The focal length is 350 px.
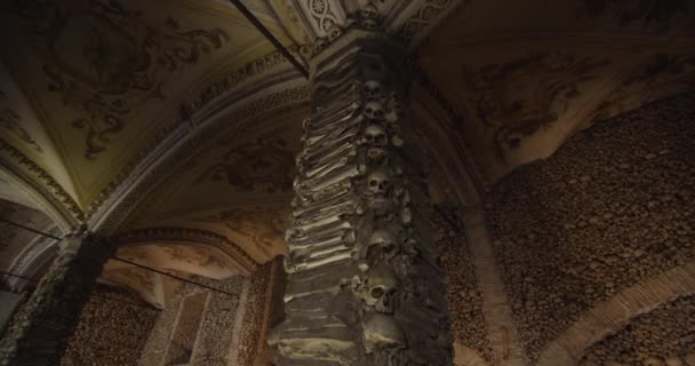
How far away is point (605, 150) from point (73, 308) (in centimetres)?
582

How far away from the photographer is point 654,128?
2969mm

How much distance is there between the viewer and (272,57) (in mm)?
2930

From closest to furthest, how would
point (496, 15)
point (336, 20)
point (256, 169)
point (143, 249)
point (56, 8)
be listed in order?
point (336, 20) < point (496, 15) < point (56, 8) < point (256, 169) < point (143, 249)

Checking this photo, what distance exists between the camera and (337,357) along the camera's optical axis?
1.00 meters

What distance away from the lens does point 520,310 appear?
2.99 metres

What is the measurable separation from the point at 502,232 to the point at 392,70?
2359 millimetres

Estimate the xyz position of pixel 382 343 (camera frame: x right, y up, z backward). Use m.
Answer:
(0.09, -0.43, -0.93)

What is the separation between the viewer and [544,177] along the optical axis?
3486mm

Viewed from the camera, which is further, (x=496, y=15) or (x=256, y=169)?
(x=256, y=169)

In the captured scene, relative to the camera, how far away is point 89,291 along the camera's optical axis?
421 centimetres

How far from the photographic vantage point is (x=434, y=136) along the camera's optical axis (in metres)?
3.43

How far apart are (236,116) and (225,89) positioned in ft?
0.92

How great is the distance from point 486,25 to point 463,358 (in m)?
2.78

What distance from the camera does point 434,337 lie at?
112 centimetres

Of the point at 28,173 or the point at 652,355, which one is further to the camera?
the point at 28,173

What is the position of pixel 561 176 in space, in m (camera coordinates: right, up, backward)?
(2.06, 0.06, -3.34)

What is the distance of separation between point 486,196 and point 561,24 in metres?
1.84

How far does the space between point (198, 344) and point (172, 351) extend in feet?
4.72

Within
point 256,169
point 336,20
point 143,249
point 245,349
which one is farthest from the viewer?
point 143,249

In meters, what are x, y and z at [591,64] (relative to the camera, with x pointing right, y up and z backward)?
(2.15, 1.04, -3.06)

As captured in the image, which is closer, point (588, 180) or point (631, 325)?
point (631, 325)

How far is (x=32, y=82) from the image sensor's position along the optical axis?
3.59 m
